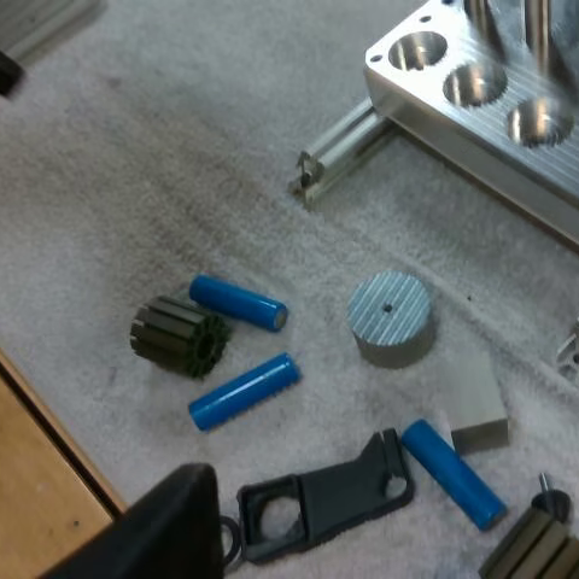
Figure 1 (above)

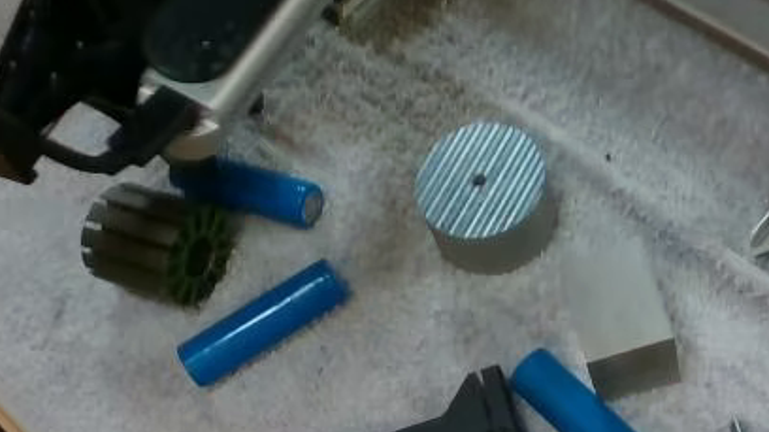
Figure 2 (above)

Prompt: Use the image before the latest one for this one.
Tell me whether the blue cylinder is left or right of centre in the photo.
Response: Right

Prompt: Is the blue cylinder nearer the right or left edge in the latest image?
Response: Right

